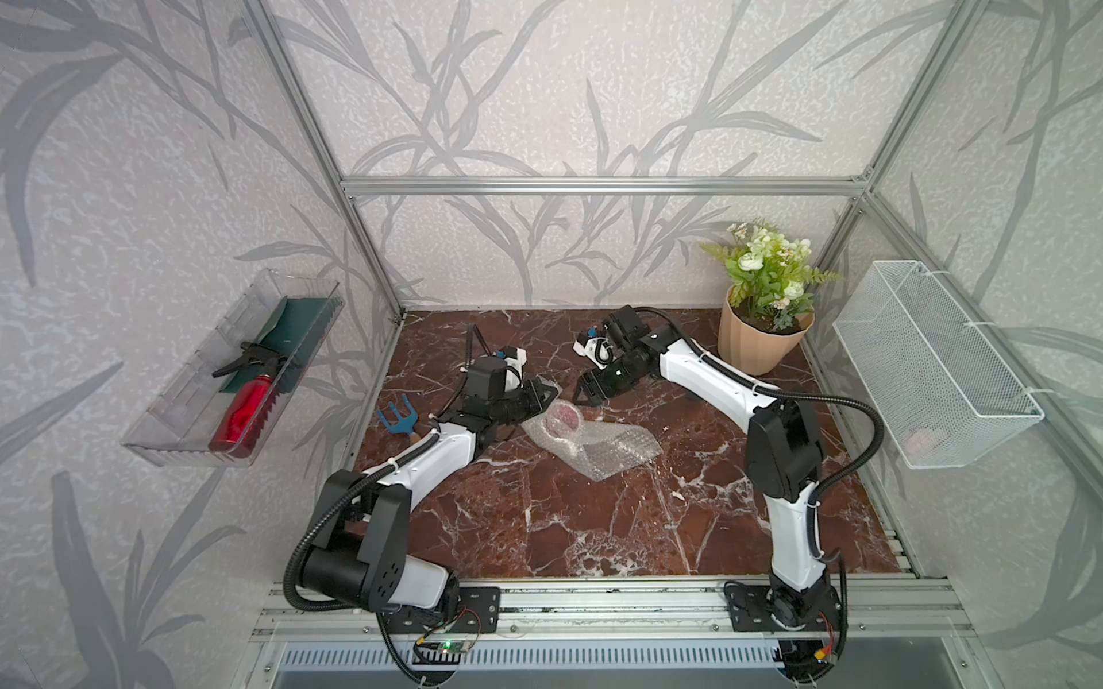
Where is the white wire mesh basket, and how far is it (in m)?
(953, 402), 0.624 m
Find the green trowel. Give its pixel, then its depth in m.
(290, 337), 0.737 m
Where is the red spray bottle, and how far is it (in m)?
(251, 403), 0.609 m
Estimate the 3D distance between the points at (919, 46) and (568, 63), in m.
0.641
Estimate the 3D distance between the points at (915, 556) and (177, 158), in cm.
144.8
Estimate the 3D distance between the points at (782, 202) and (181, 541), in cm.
130.2
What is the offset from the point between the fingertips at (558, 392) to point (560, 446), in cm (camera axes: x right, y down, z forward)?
0.5, 11.4, 0.5
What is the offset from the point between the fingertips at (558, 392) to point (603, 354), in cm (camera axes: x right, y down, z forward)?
9.2, -8.0, -4.9
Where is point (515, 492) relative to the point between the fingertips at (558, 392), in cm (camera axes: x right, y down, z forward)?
-9.0, 21.2, 1.1
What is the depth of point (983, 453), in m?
0.679
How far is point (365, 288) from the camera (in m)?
1.119
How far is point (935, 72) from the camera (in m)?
0.774
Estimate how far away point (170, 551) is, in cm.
59.0
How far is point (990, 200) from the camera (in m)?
0.705
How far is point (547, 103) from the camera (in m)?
0.850
